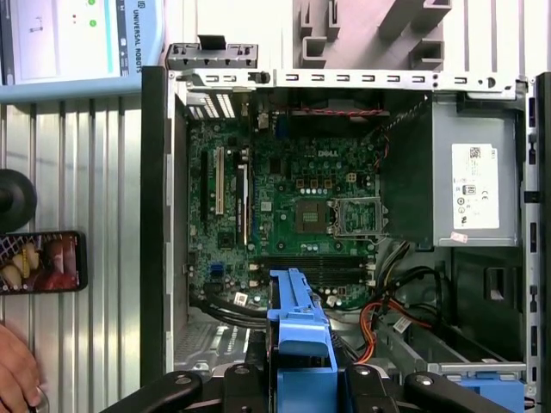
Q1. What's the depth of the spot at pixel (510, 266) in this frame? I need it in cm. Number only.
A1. 33.8

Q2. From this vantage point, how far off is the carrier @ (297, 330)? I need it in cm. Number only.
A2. 11.7

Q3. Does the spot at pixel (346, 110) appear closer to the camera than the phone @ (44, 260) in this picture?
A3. Yes.

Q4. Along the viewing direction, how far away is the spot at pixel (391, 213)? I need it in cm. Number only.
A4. 40.8

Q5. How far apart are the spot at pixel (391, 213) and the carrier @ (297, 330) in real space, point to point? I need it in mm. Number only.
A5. 322

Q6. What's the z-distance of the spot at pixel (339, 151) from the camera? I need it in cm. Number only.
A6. 44.8

